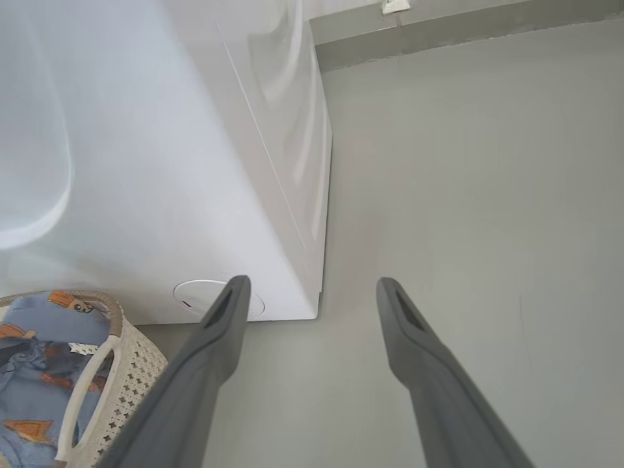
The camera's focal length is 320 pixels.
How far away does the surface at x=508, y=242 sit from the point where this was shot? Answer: The distance from the camera to the surface at x=508, y=242 is 414 millimeters.
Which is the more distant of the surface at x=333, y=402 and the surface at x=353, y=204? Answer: Of the surface at x=333, y=402 and the surface at x=353, y=204, the camera is farther from the surface at x=353, y=204.
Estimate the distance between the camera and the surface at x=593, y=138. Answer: Along the camera's viewing axis, the surface at x=593, y=138 is 478 millimeters out.
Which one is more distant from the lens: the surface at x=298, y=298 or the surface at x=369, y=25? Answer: Of the surface at x=298, y=298 and the surface at x=369, y=25, the one sitting further away is the surface at x=369, y=25.
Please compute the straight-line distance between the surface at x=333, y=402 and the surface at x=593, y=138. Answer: The direct distance between the surface at x=333, y=402 and the surface at x=593, y=138 works out to 541 millimeters.
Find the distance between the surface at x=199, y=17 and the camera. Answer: The range from the camera to the surface at x=199, y=17 is 165 millimeters.
